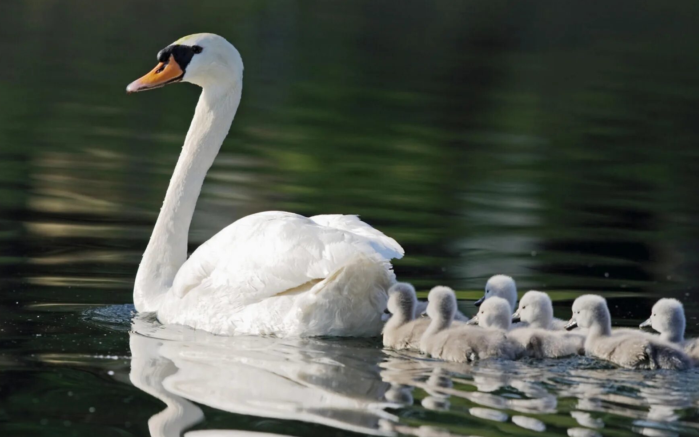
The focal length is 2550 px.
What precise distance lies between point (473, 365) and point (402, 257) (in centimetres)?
726

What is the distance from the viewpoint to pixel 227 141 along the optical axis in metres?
36.9

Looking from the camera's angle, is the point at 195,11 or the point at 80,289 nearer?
the point at 80,289

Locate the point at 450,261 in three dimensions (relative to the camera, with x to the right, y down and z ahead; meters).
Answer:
(0.87, 0.37, 22.05)

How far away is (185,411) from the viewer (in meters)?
12.8

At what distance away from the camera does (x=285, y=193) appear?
28.5 meters

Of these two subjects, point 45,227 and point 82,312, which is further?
point 45,227

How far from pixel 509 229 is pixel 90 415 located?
1324 cm

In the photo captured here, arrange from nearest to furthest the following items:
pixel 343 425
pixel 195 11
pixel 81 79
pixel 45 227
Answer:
pixel 343 425 < pixel 45 227 < pixel 81 79 < pixel 195 11

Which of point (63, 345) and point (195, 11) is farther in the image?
point (195, 11)

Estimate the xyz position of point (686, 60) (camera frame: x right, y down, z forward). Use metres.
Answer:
(9.34, -4.39, 70.75)

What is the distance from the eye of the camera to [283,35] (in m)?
71.9

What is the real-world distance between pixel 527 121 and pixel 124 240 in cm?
2429

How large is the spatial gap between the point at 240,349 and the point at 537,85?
43.4 meters

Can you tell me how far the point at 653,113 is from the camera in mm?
49283

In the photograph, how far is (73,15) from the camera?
75.4 metres

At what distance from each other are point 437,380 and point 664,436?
231 centimetres

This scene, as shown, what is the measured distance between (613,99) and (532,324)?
37.1 m

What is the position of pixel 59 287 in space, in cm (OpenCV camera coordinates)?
(-216, 52, 1903)

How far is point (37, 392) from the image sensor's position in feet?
44.0

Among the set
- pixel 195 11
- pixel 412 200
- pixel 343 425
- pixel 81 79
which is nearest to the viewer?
pixel 343 425

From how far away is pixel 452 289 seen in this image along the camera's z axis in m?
20.0

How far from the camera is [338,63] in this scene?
6152cm
